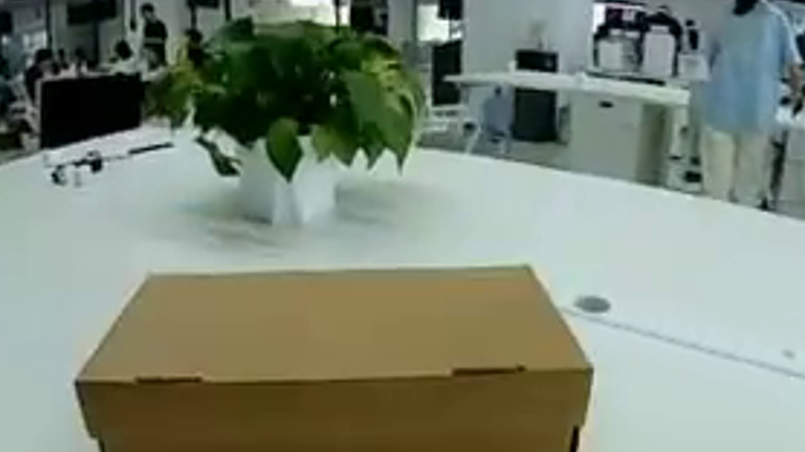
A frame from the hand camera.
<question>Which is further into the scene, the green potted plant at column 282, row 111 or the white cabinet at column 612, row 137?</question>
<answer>the white cabinet</answer>
